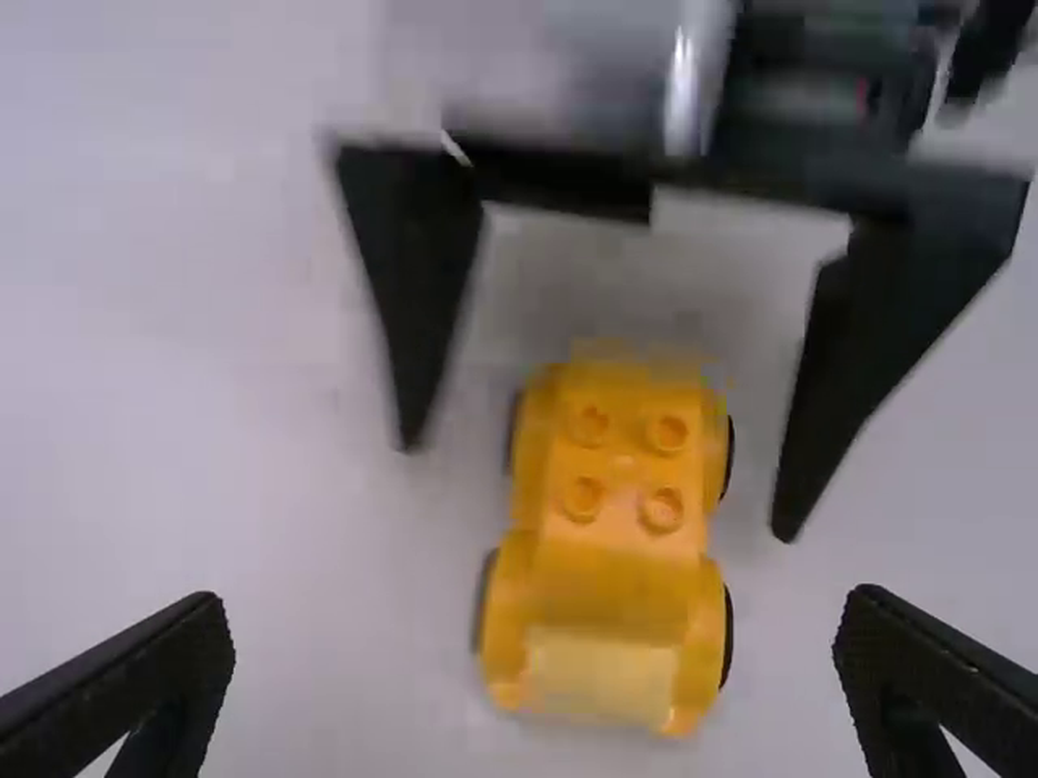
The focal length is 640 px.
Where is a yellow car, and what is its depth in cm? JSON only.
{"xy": [607, 615], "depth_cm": 12.3}
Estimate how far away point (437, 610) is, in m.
0.167
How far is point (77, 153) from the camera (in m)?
0.244
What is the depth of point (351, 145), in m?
0.130
